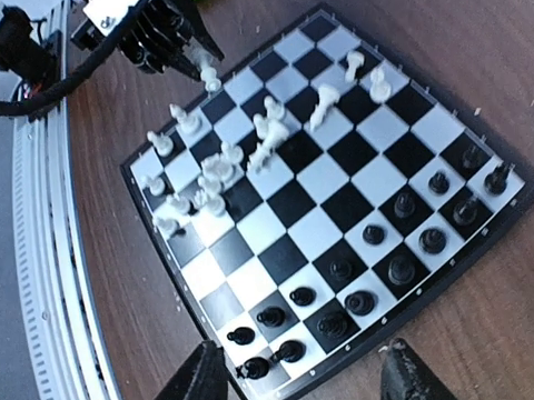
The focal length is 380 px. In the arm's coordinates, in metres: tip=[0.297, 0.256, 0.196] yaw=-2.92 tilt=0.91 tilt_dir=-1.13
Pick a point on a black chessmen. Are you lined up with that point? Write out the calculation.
Black chessmen: at (361, 302)
Where the gripper would land, going straight down: (367, 339)
Offset right in the image: about -0.002 m
Offset up in the image: about 0.026 m
Image right, in the arm's axes = (cos(yaw), sin(yaw)) = (cos(-2.92), sin(-2.92)) = (-0.976, -0.220)
Image up, in the arm's axes = (-sin(yaw), cos(yaw)) = (0.220, -0.976)
Move = offset right * image right + offset up * image up = -0.002 * (-0.976, -0.220) + 0.026 * (0.220, -0.976) = (0.008, -0.025) m
Goal = tip + move = (0.297, 0.256) + (0.008, -0.025) = (0.305, 0.231) m
Length of the move = sqrt(0.008^2 + (-0.025)^2) = 0.026 m
Lined up (within 0.02 m)? 0.026 >= 0.02, so no
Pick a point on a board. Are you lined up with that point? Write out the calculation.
Board: at (288, 230)
Where the gripper would land, going straight down: (367, 339)
Offset right in the image: about -0.056 m
Offset up in the image: about 0.085 m
Image right, in the arm's axes = (cos(yaw), sin(yaw)) = (cos(-2.92), sin(-2.92)) = (-0.976, -0.220)
Image up, in the arm's axes = (-sin(yaw), cos(yaw)) = (0.220, -0.976)
Move = offset right * image right + offset up * image up = -0.056 * (-0.976, -0.220) + 0.085 * (0.220, -0.976) = (0.073, -0.071) m
Goal = tip + move = (0.297, 0.256) + (0.073, -0.071) = (0.370, 0.185) m
Length of the move = sqrt(0.073^2 + (-0.071)^2) = 0.102 m
Lined up (within 0.02 m)? 0.102 >= 0.02, so no
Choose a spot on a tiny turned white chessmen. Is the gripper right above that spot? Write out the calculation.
Tiny turned white chessmen: at (355, 59)
Where the gripper would land, going straight down: (367, 339)
Offset right in the image: about 0.011 m, after correcting for the viewing angle (in raw pixels, the point is left of the landing spot)
Offset up in the image: about 0.225 m
Image right, in the arm's axes = (cos(yaw), sin(yaw)) = (cos(-2.92), sin(-2.92)) = (-0.976, -0.220)
Image up, in the arm's axes = (-sin(yaw), cos(yaw)) = (0.220, -0.976)
Move = offset right * image right + offset up * image up = 0.011 * (-0.976, -0.220) + 0.225 * (0.220, -0.976) = (0.039, -0.222) m
Goal = tip + move = (0.297, 0.256) + (0.039, -0.222) = (0.336, 0.034) m
Length of the move = sqrt(0.039^2 + (-0.222)^2) = 0.225 m
Lined up (within 0.02 m)? 0.225 >= 0.02, so no
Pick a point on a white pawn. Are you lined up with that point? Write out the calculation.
White pawn: at (381, 91)
Where the gripper would land, going straight down: (367, 339)
Offset right in the image: about 0.028 m
Offset up in the image: about 0.193 m
Image right, in the arm's axes = (cos(yaw), sin(yaw)) = (cos(-2.92), sin(-2.92)) = (-0.976, -0.220)
Image up, in the arm's axes = (-sin(yaw), cos(yaw)) = (0.220, -0.976)
Move = offset right * image right + offset up * image up = 0.028 * (-0.976, -0.220) + 0.193 * (0.220, -0.976) = (0.015, -0.195) m
Goal = tip + move = (0.297, 0.256) + (0.015, -0.195) = (0.312, 0.061) m
Length of the move = sqrt(0.015^2 + (-0.195)^2) = 0.196 m
Lined up (within 0.02 m)? 0.196 >= 0.02, so no
